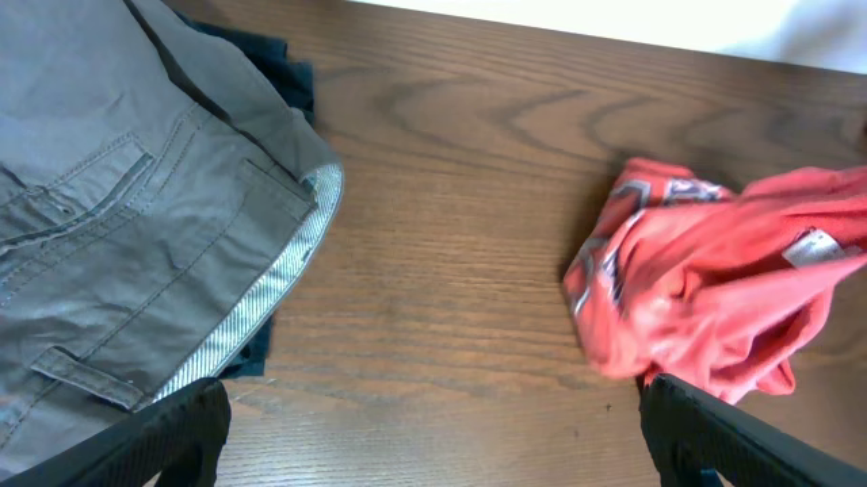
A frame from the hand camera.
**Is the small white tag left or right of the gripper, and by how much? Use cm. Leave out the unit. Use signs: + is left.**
-27.7

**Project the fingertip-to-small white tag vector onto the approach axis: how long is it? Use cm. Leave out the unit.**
21.3

